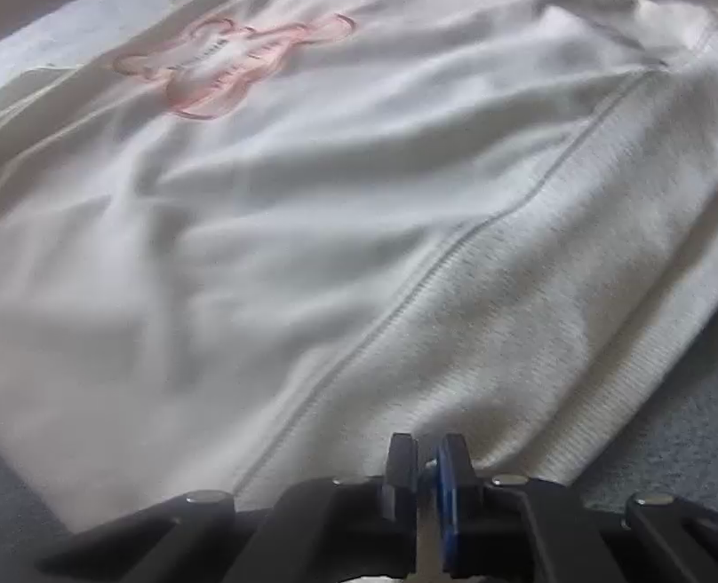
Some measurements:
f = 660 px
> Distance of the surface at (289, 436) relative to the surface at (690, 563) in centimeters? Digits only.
13.1
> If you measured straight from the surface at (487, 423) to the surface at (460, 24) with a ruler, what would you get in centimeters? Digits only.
25.5
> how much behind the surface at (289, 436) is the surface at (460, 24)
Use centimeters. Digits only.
16.2
